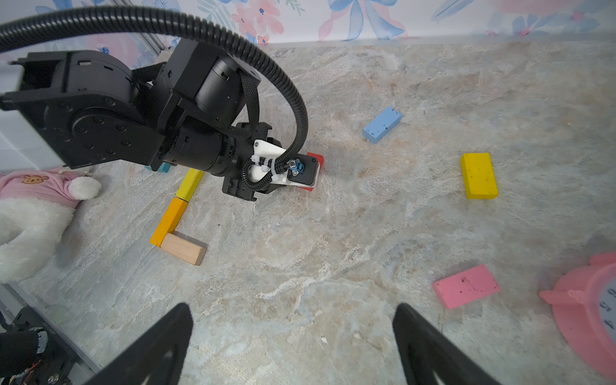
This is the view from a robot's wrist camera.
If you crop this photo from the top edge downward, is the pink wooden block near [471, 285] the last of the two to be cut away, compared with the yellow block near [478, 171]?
yes
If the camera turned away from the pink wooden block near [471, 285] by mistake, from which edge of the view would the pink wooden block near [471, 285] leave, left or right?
right
